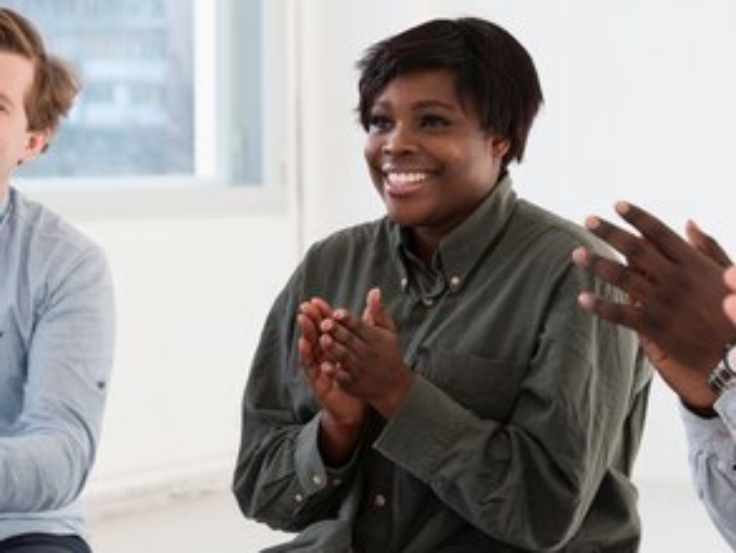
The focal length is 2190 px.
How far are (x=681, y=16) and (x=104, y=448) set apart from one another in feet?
7.60

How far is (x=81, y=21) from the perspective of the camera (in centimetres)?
646

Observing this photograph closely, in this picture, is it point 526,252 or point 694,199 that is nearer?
point 526,252

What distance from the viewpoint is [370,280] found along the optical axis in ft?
9.16

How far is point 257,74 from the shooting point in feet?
23.1

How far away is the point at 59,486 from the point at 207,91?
418cm

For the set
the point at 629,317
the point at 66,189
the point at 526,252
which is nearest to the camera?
the point at 629,317

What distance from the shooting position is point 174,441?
6491 mm

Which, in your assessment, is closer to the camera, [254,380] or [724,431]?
[724,431]

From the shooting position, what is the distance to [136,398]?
20.8 feet

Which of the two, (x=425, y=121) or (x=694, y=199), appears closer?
(x=425, y=121)

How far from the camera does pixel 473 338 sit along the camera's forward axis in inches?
104

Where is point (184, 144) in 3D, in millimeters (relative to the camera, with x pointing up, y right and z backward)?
(409, -568, -6882)

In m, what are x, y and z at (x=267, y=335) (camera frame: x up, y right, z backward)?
(-0.08, -0.13, -2.83)

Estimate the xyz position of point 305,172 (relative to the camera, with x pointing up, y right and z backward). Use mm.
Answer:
(336, -202, -7127)

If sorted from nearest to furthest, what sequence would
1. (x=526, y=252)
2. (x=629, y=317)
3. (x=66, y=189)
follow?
(x=629, y=317), (x=526, y=252), (x=66, y=189)

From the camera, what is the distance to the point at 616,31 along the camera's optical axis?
707 cm

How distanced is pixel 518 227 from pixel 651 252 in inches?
23.2

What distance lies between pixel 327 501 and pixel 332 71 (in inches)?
178

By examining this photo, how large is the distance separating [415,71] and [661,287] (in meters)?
0.71

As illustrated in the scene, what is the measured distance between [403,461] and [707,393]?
1.60 ft

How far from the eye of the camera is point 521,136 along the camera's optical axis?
281 cm

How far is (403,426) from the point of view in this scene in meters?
2.51
